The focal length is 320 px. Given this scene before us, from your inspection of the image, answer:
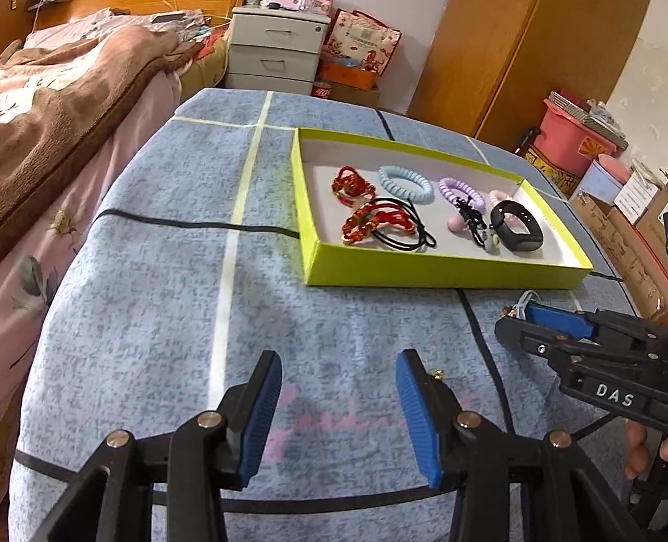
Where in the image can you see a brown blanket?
[30, 152]

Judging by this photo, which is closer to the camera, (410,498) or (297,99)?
(410,498)

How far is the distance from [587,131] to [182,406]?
4.191 ft

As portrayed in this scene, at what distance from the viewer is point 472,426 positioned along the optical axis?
7.2cm

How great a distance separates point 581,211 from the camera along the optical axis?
2.167ft

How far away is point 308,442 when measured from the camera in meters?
0.126

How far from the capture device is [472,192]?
308 mm

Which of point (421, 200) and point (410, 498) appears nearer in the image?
point (410, 498)

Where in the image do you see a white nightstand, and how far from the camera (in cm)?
(275, 51), 107.1 cm

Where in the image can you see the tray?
(446, 277)

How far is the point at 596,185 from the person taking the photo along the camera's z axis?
0.801 meters

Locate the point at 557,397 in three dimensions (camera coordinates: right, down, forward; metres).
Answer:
(0.156, 0.088, 0.170)

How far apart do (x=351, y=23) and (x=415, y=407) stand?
5.585ft

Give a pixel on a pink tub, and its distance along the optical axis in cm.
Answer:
(576,142), 82.7 cm

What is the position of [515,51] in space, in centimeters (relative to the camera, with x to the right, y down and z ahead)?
(62.8, -77.0, 78.3)

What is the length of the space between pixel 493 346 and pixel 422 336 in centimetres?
5.3

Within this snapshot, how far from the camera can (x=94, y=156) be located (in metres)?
0.397

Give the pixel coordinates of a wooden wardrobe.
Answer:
(524,23)

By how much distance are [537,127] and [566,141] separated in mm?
151

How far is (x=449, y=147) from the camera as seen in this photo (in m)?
0.397

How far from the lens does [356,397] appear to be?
148 millimetres

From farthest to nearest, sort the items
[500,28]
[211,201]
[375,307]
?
1. [500,28]
2. [211,201]
3. [375,307]
